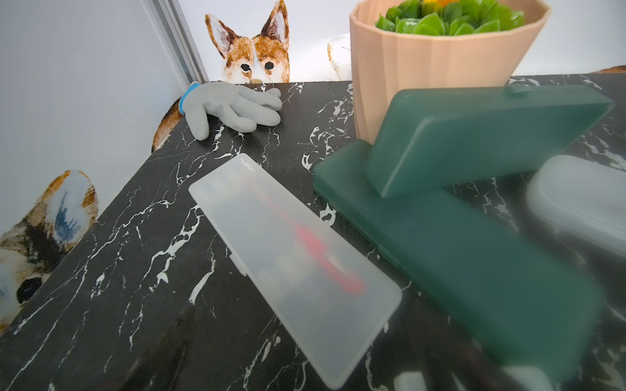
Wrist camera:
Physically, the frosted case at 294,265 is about 19 cm in length.
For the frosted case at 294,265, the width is 7 cm.
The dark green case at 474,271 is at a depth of 14 cm.
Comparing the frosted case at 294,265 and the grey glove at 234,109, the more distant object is the grey glove.
